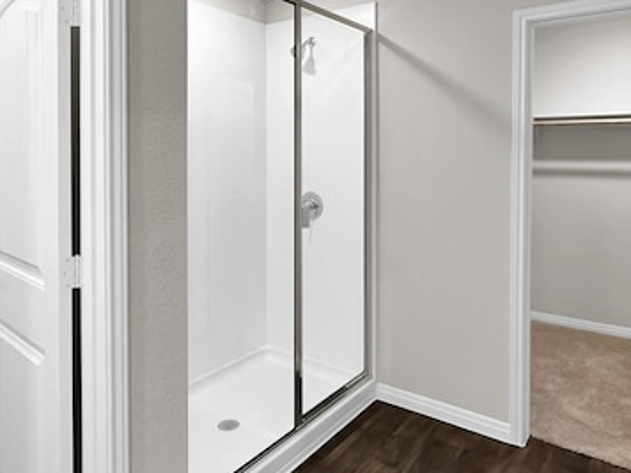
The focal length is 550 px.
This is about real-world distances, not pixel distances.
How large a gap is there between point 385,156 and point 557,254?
7.86ft

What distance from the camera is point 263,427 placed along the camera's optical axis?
8.76 feet

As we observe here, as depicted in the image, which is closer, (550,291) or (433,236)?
(433,236)

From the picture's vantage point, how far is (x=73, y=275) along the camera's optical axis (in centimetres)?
151

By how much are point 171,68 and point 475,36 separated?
175 centimetres

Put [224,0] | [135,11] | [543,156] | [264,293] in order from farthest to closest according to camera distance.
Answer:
[543,156], [264,293], [224,0], [135,11]

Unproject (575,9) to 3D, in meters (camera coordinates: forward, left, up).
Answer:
(2.50, -1.16, 1.01)

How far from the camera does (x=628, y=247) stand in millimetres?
4381

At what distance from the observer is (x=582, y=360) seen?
12.8ft

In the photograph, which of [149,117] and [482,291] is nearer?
[149,117]

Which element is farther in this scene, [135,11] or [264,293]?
[264,293]

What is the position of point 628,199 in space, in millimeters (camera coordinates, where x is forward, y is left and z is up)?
(4359, -2468, 290)

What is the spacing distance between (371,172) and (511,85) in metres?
0.88

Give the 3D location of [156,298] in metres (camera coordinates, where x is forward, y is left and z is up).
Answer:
(1.61, 0.46, -0.18)

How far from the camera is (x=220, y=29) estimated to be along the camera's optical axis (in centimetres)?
272

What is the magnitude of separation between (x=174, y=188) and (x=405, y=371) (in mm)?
1972

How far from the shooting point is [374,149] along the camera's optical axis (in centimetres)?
317

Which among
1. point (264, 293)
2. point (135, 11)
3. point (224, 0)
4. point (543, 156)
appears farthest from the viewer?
point (543, 156)

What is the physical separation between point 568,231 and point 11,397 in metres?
4.28

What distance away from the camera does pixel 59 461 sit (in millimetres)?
1536

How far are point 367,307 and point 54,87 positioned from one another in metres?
2.17

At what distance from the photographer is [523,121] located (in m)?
2.64

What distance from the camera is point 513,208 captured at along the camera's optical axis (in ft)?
8.84
